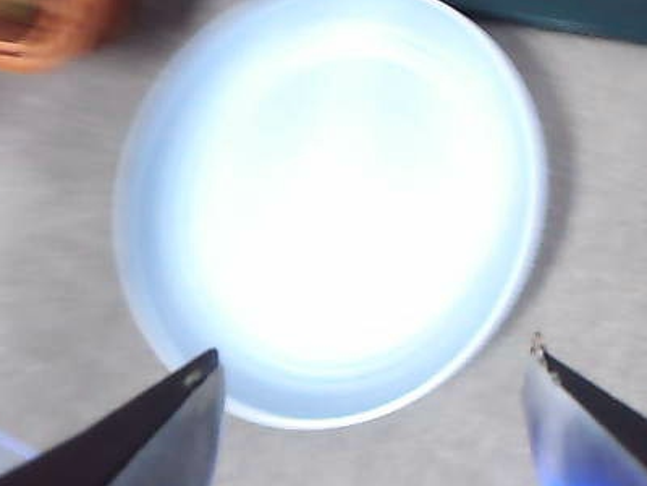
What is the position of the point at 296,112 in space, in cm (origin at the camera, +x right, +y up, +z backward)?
(-1.3, 6.4, -35.6)

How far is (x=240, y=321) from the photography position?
0.353 meters

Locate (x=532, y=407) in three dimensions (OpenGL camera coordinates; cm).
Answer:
(3.6, -2.8, -12.4)

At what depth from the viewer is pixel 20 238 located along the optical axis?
414 millimetres

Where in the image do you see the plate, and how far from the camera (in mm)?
[332, 200], 342 mm

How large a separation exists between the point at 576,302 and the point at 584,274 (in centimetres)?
1.2

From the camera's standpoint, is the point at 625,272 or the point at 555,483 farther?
the point at 625,272

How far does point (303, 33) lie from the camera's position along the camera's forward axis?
359 mm

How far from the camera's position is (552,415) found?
11.4 centimetres

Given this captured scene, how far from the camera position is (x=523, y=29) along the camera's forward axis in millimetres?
318

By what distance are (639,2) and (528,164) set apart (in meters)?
0.081

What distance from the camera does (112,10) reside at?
14.88 inches

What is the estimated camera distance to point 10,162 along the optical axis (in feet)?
1.391

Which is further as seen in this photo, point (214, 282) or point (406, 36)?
point (214, 282)

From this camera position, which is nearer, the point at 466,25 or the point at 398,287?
the point at 466,25

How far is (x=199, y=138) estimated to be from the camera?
0.376 meters

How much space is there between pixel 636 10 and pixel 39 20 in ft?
1.025
